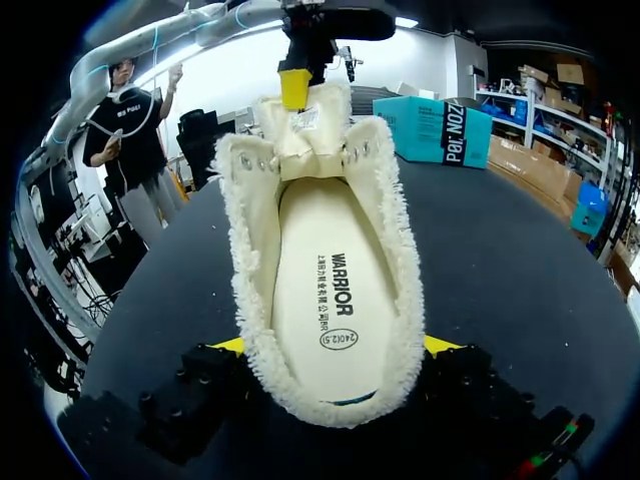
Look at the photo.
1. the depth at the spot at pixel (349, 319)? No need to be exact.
4 inches
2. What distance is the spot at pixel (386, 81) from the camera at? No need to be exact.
94 inches
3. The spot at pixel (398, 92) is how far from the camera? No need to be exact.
96 inches
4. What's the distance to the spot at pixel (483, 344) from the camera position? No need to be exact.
3 inches
